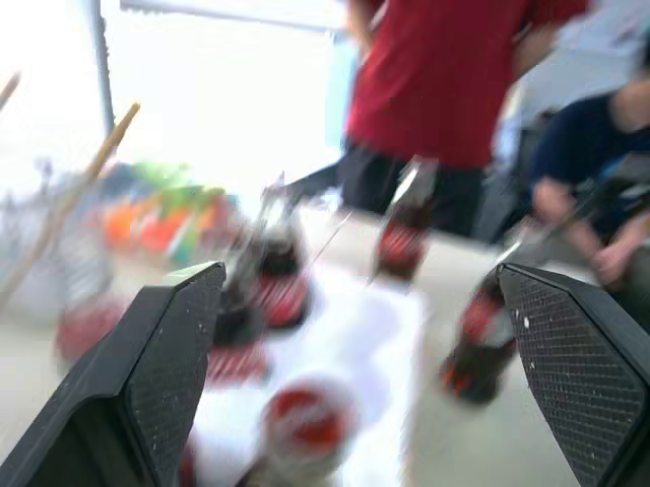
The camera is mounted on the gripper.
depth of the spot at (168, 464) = 0.068 m.
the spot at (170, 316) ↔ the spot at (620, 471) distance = 0.078 m.
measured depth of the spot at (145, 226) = 0.505 m.
